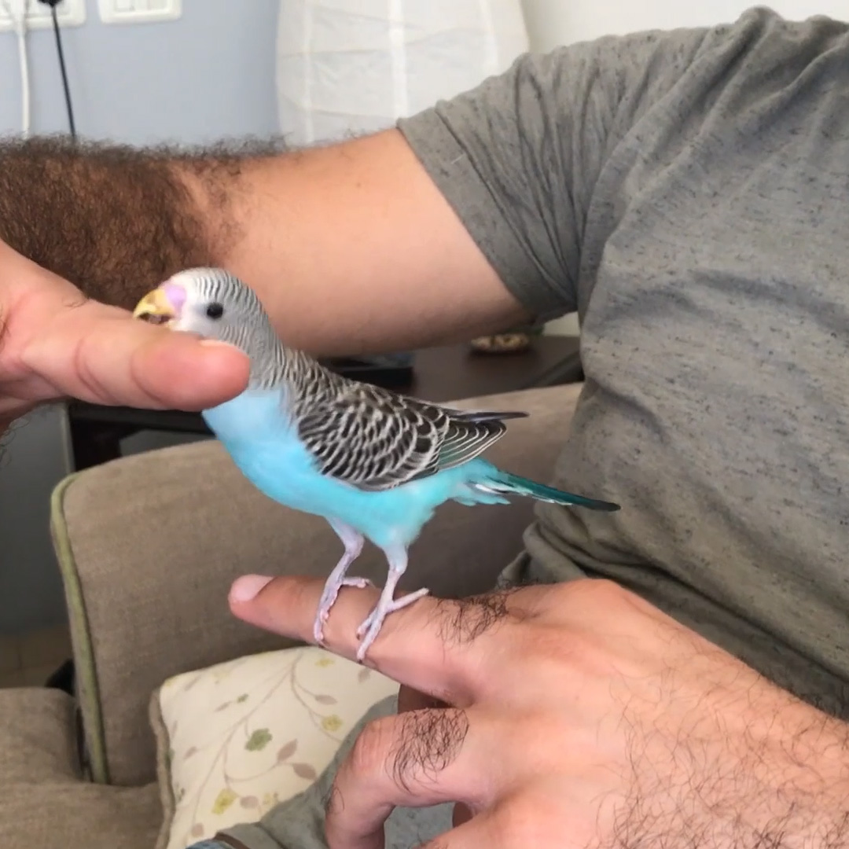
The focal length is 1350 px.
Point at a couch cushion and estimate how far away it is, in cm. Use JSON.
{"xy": [225, 533], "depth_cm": 101.4}
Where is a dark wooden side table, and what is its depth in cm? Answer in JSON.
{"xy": [424, 383], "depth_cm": 135.0}
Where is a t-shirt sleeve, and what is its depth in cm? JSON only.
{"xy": [542, 151], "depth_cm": 93.2}
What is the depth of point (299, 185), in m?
0.941
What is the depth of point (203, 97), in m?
1.539
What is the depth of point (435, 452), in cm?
73.7
